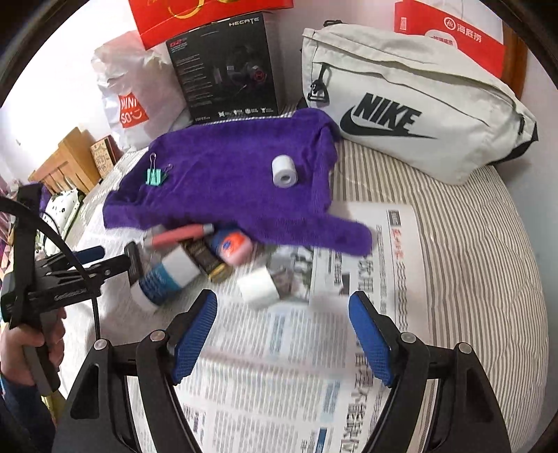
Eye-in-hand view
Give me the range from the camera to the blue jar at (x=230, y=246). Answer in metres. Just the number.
0.208
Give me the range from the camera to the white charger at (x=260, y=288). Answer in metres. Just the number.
0.174
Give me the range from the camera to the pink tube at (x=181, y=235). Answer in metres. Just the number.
0.219
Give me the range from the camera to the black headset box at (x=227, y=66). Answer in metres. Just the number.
0.307
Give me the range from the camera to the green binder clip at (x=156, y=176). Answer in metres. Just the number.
0.304
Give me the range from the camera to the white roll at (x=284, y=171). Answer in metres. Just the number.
0.243
